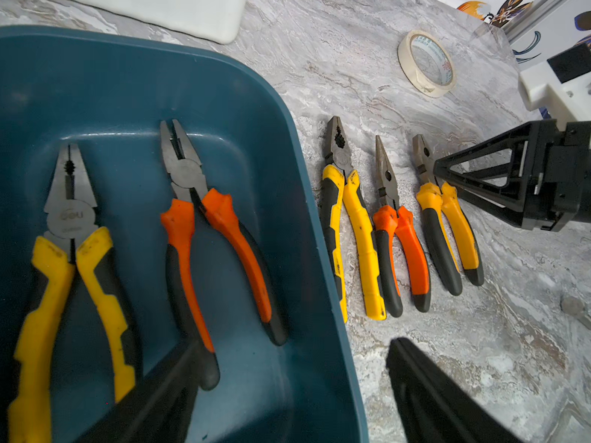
**Question:** If you edit the photo so the orange pliers located at column 214, row 204 and the tape roll located at column 427, row 60 trade places, would the tape roll located at column 427, row 60 then be on the left or right of the orange pliers located at column 214, row 204?
**Answer:** Left.

**Question:** Which way, left or right in the camera view, would the tape roll located at column 427, row 60 need to slide to close the horizontal gap with the orange pliers located at column 214, row 204?
**Answer:** Left.

**Question:** Using a depth slice that isolates whichever of the tape roll located at column 427, row 60 and the orange pliers located at column 214, row 204 is nearer, would the slice exclude the orange pliers located at column 214, row 204?
**Answer:** No.

**Question:** Towing the orange pliers located at column 214, row 204 and the tape roll located at column 427, row 60 away from the lens together, is the tape roll located at column 427, row 60 the trailing one?
**Answer:** No.

**Question:** Once the picture is rotated 180 degrees, which would have the smaller top-origin y pixel value, the orange pliers located at column 214, row 204 or the tape roll located at column 427, row 60?
**Answer:** The orange pliers.

